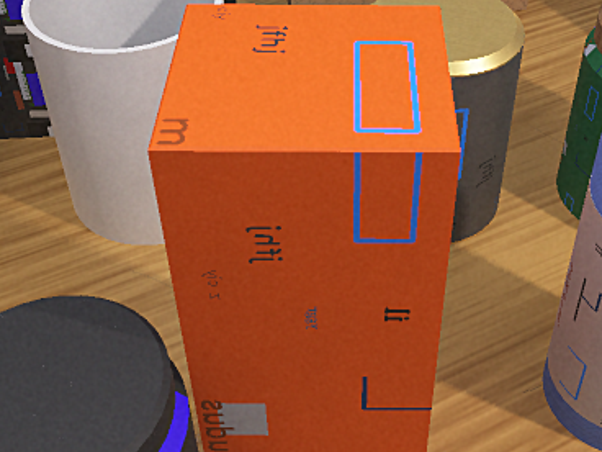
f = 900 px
range to the box at (309, 253): 24 centimeters
true distance the jar at (64, 441) to the box at (309, 253): 8 centimeters
the jar at (64, 441) depth estimate: 25 centimeters
farther object (the spot at (507, 166) | the spot at (530, 325)): the spot at (507, 166)
